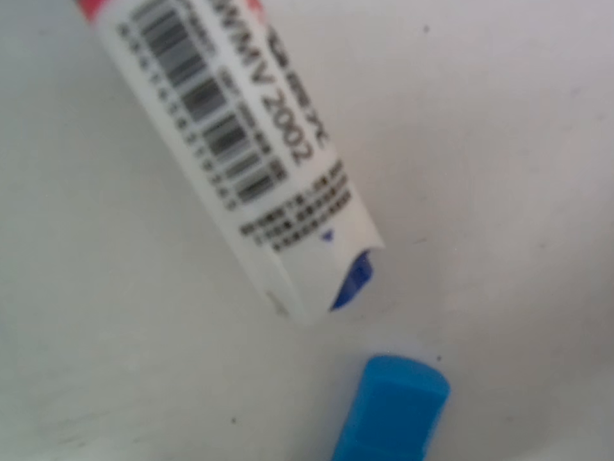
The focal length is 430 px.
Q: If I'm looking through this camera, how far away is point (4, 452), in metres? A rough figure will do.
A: 0.09 metres.
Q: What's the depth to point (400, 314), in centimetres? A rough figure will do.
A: 8 centimetres.
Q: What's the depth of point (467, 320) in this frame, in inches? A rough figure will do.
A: 3 inches.
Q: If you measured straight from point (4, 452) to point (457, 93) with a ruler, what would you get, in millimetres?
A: 102 millimetres.
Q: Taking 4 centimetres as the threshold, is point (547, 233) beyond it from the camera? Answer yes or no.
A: Yes.
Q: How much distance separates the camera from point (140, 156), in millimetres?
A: 68 millimetres.
